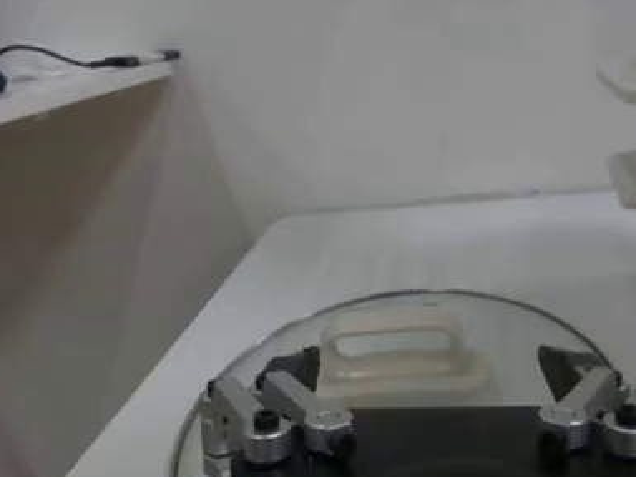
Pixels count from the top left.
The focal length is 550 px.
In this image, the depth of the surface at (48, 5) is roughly 70.0 centimetres.
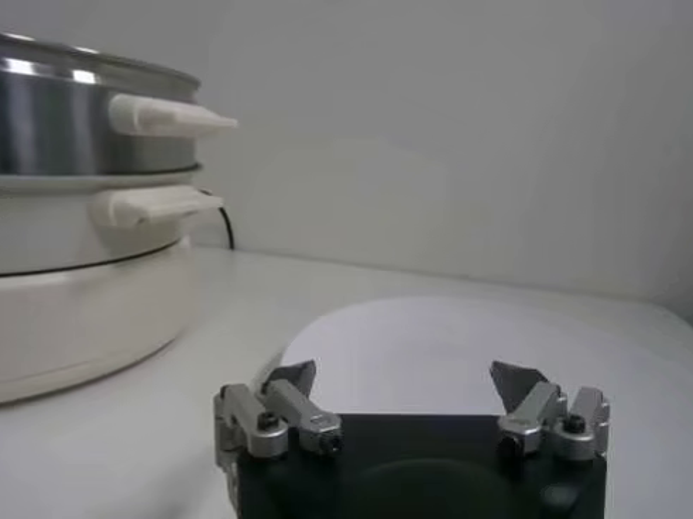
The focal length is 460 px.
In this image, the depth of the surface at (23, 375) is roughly 30.4 centimetres.
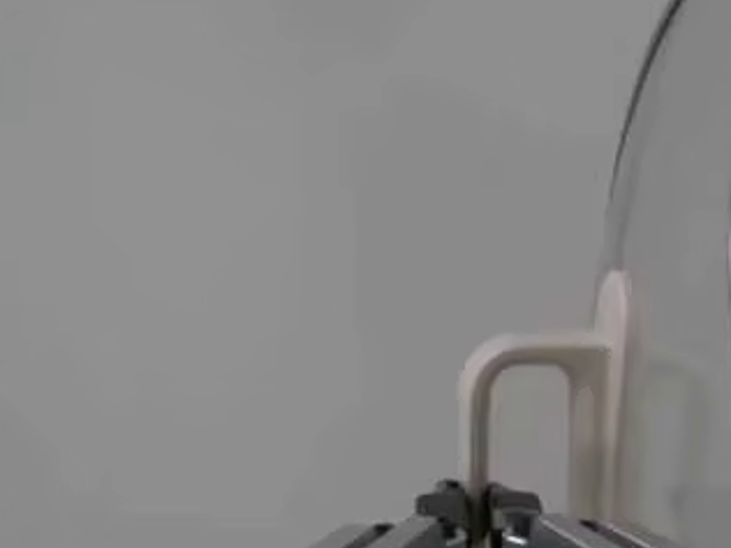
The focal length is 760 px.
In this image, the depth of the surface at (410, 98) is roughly 55.4 centimetres.
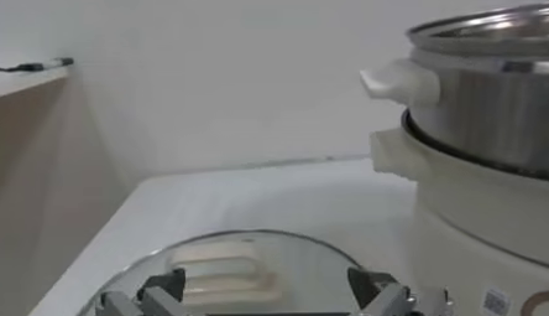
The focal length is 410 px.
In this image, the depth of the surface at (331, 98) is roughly 66.3 centimetres.
